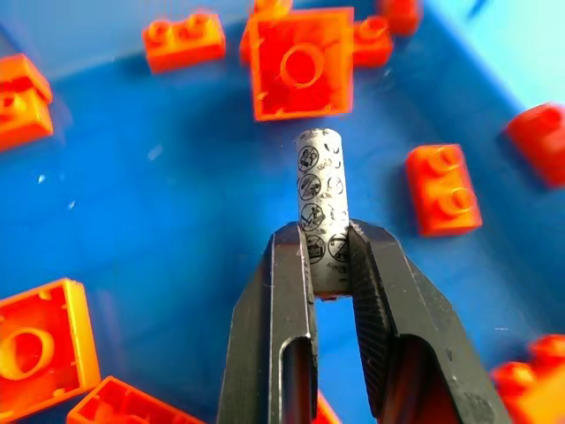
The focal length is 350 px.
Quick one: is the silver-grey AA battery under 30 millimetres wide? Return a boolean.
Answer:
True
